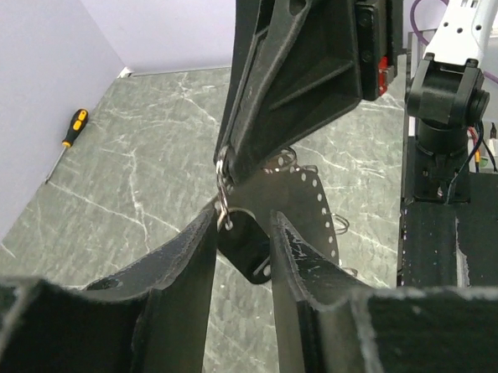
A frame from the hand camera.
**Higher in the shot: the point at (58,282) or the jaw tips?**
The jaw tips

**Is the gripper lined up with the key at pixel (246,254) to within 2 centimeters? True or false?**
False

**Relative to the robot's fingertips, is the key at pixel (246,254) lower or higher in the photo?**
Lower

